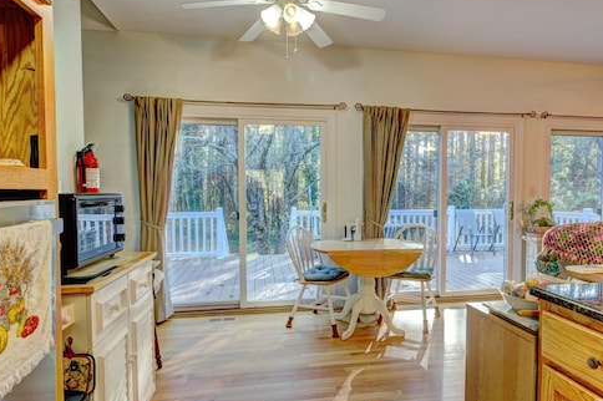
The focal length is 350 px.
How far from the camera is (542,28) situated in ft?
9.73

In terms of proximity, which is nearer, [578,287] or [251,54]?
[578,287]

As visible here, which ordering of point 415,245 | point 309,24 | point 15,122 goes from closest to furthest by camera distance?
point 15,122 < point 309,24 < point 415,245

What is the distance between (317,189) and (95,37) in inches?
96.7

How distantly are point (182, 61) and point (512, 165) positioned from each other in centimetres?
363

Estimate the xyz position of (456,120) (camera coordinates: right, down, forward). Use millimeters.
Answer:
(1690, -869, 3715)

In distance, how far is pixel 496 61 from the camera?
3.70m

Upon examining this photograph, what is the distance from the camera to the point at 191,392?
2192 mm

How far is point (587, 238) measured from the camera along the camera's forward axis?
217 cm

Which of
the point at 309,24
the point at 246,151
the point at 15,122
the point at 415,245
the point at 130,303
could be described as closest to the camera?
the point at 15,122

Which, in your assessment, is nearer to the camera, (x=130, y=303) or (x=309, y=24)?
(x=130, y=303)

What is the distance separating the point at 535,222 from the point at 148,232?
13.1 feet

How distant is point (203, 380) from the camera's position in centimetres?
233

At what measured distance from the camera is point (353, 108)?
11.8ft

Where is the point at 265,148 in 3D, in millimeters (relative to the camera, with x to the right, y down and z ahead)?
(-350, -523, 3614)

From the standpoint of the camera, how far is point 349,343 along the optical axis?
2.79m

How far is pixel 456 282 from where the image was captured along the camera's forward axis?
3.92 m

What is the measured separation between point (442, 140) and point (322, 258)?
6.01 feet

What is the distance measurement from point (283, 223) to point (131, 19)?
2.23m

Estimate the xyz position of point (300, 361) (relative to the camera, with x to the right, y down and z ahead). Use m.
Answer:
(0.00, 1.17, 2.52)

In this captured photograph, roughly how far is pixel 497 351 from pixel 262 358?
1.78m

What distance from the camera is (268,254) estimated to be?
12.1 ft
